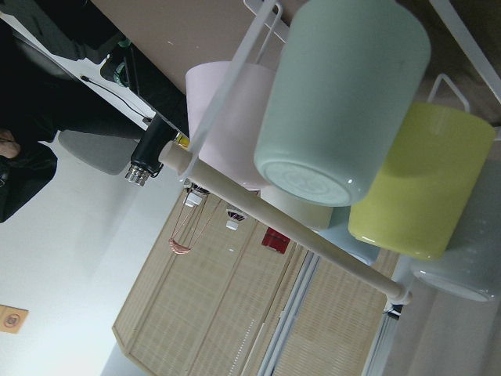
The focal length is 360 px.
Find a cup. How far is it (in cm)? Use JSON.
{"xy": [354, 62], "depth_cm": 15.8}
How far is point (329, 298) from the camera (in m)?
1.405
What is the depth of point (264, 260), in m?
1.634
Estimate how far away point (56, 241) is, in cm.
227.9
